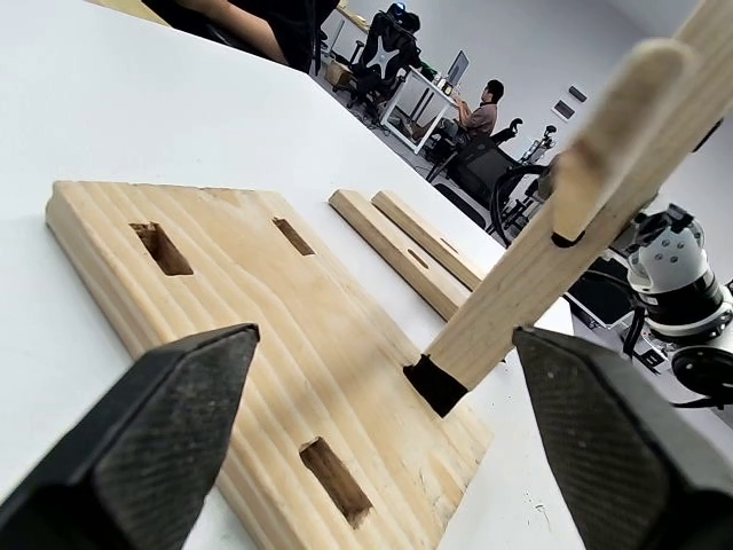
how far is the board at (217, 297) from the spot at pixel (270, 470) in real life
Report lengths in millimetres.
85 millimetres

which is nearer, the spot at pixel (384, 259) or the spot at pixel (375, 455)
the spot at pixel (375, 455)

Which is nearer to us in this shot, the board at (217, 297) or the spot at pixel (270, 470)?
the spot at pixel (270, 470)

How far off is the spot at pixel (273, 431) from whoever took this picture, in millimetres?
141 millimetres

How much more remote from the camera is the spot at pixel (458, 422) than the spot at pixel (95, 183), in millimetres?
47 millimetres

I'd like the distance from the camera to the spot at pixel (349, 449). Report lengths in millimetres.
156 millimetres

